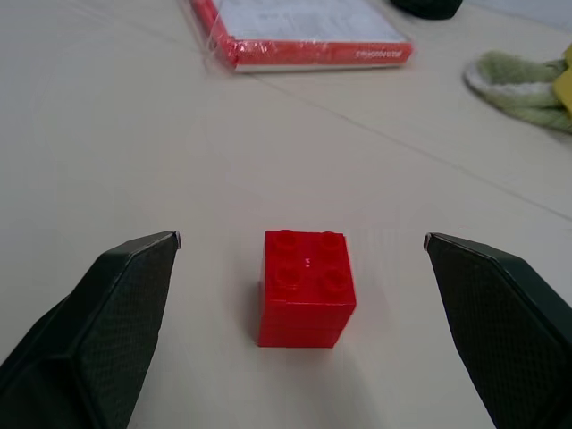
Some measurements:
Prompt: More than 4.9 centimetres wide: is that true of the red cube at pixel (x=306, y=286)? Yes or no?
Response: no

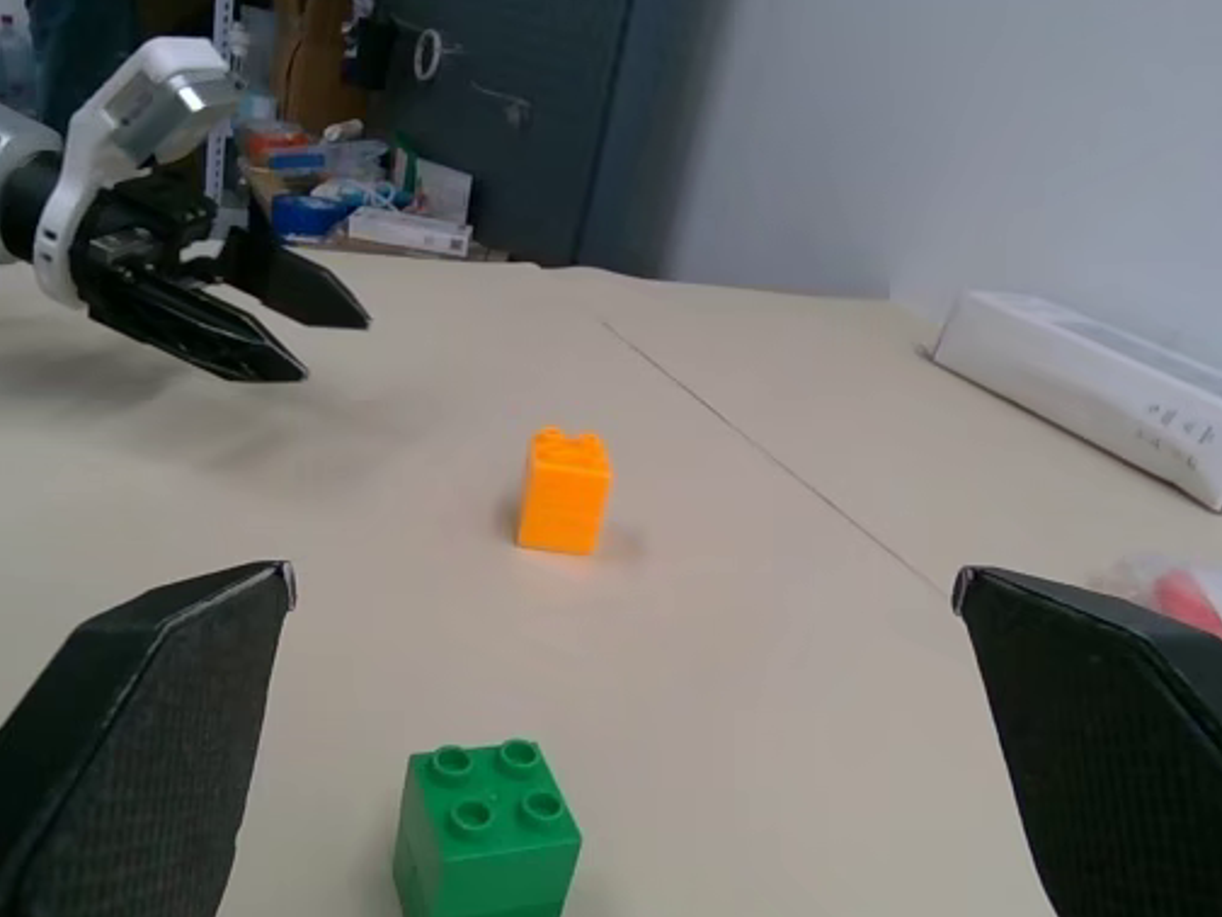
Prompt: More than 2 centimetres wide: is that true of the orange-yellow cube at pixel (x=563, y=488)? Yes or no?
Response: yes

